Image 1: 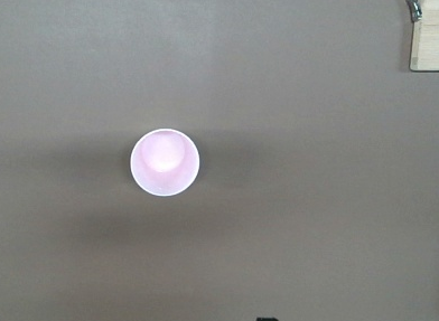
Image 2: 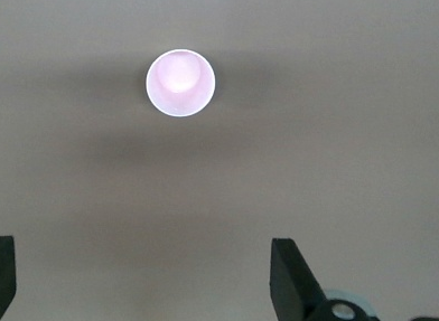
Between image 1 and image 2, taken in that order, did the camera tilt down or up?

down

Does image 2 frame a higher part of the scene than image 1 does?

no

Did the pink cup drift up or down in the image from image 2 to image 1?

down

